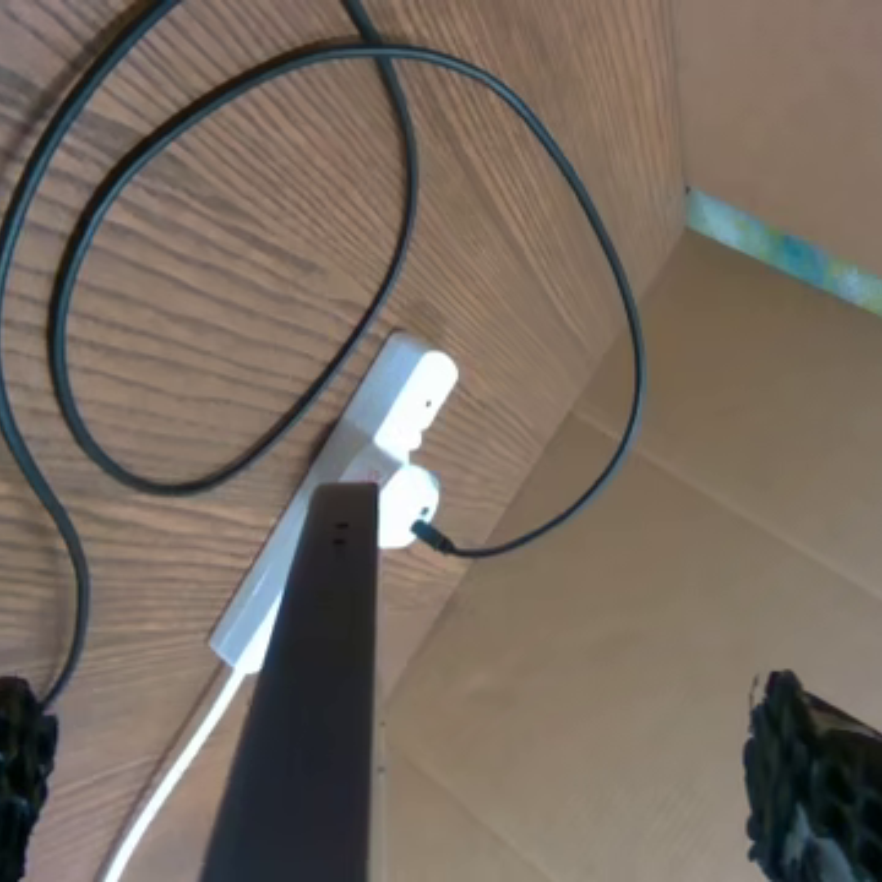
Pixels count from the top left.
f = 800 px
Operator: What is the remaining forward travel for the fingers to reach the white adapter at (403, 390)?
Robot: 12.2 inches
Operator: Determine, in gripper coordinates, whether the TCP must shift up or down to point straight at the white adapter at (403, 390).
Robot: down
